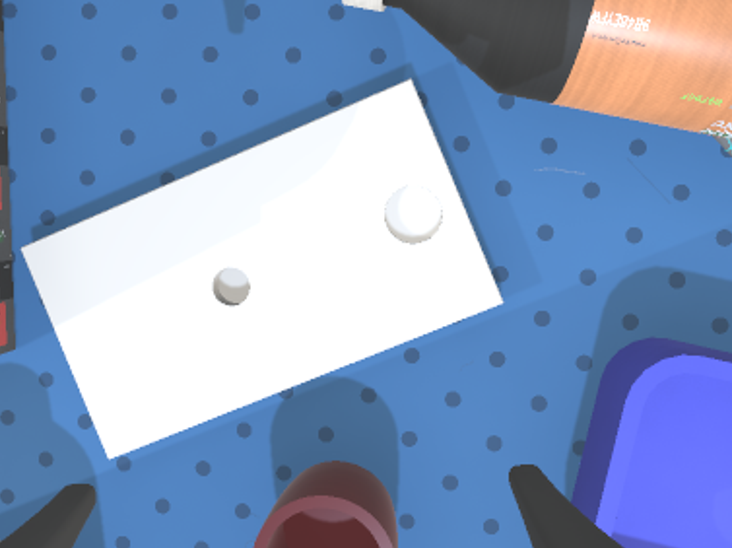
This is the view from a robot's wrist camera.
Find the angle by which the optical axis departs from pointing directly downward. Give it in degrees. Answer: Roughly 7 degrees.
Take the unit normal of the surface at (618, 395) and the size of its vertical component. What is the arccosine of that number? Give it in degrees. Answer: Roughly 89 degrees.
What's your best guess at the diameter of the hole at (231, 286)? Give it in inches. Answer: Roughly 0.6 inches.
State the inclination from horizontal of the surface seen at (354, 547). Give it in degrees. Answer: Roughly 0 degrees.
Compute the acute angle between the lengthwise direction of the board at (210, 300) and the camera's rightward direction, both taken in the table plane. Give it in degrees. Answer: Roughly 23 degrees.
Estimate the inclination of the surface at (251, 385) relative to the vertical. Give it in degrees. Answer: Roughly 90 degrees.
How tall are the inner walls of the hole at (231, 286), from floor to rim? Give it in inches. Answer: Roughly 0.3 inches.
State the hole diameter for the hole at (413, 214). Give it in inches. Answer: Roughly 0.8 inches.
